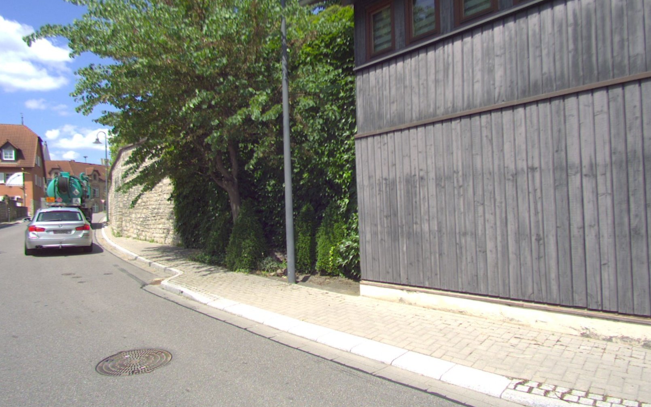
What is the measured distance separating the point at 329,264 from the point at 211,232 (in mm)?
3680

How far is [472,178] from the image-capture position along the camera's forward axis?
5.13m

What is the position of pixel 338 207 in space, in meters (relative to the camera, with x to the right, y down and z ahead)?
(0.28, 0.08, 8.80)

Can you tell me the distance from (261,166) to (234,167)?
748mm

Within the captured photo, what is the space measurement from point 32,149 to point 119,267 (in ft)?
169

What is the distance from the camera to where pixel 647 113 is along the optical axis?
154 inches

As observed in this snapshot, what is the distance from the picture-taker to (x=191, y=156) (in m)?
12.2

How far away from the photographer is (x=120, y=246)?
1431 cm

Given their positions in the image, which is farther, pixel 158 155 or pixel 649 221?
pixel 158 155

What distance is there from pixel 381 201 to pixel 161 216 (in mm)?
11070

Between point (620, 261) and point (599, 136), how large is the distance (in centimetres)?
122

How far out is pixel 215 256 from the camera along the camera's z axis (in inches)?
397

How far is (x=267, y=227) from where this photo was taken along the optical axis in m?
10.8

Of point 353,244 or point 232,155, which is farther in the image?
point 232,155

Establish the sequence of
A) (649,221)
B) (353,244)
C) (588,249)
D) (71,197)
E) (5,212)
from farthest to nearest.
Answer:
(5,212), (71,197), (353,244), (588,249), (649,221)

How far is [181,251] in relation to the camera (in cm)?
1233

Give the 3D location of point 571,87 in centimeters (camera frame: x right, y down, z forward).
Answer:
(253, -117, 432)

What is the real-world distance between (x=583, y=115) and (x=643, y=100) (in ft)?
1.61

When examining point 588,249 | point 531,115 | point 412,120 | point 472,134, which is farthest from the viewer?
point 412,120

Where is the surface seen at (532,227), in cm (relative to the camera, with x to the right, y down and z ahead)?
(230, 26, 462)

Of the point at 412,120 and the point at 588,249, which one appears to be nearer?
the point at 588,249

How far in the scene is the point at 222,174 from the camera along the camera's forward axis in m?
11.0

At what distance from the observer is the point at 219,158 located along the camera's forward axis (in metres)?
9.79
